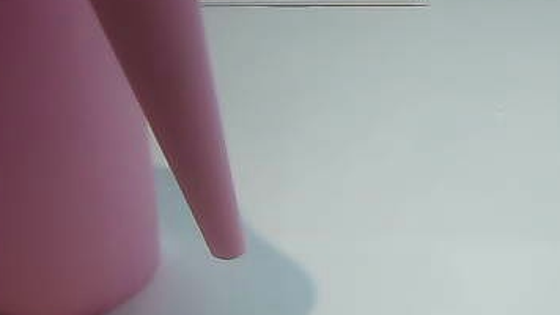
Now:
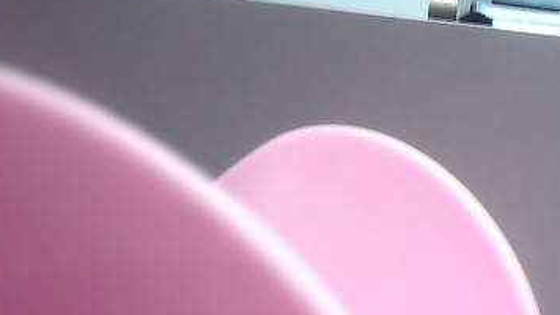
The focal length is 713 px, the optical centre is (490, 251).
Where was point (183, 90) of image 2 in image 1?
out of view
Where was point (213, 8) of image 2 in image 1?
out of view
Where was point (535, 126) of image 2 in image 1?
out of view
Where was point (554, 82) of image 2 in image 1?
out of view
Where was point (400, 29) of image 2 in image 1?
out of view
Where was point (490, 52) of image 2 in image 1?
out of view
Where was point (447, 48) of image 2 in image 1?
out of view
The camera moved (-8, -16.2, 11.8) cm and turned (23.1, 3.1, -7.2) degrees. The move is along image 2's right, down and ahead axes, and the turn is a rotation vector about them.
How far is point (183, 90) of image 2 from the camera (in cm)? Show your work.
Same point in image 1: out of view, so can't triangulate
Depth ≈ 58.2 cm
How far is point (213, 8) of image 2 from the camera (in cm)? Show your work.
Same point in image 1: out of view, so can't triangulate
Depth ≈ 56.1 cm
